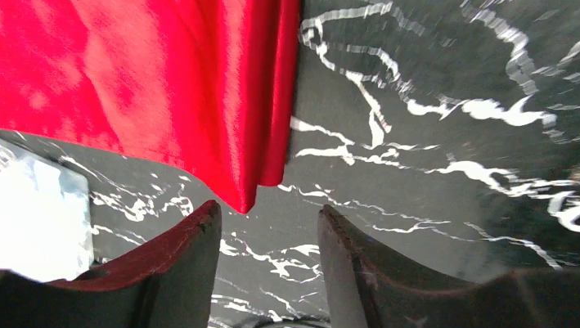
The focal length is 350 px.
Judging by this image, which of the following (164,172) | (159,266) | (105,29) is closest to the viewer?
(159,266)

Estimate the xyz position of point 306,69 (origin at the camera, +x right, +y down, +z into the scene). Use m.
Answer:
(0.007, -0.044, 0.165)

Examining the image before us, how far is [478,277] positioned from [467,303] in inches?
8.44

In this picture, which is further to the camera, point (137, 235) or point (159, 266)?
point (137, 235)

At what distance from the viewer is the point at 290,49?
0.521 feet

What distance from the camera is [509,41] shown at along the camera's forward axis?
0.14m

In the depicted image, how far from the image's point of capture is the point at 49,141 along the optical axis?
0.24m

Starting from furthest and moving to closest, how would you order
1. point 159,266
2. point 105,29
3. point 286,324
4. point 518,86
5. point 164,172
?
1. point 286,324
2. point 164,172
3. point 105,29
4. point 518,86
5. point 159,266

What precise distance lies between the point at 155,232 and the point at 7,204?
0.363 feet

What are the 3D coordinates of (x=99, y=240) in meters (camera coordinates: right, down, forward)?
(-0.174, 0.070, 0.312)

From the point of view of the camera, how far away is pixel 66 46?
0.18m

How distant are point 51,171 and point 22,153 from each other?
0.03 m

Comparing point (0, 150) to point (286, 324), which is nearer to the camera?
point (0, 150)

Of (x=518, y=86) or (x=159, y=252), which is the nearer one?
(x=159, y=252)

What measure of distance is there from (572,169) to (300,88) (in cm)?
13.0

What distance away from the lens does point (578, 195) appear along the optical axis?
173 millimetres

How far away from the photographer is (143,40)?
0.17m

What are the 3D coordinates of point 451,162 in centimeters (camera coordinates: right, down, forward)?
(7.9, -0.1, 17.8)

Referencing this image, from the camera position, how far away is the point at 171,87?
0.597 ft

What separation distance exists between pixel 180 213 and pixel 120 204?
5.3 centimetres

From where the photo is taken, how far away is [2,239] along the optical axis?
26.8 centimetres

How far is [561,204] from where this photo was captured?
17.8cm

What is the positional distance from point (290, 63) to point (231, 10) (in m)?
0.04
